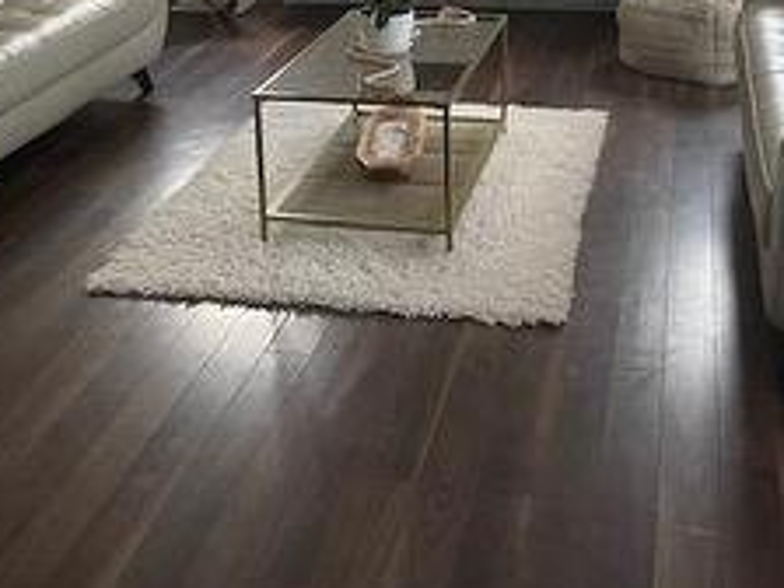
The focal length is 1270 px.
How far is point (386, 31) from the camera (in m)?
3.769
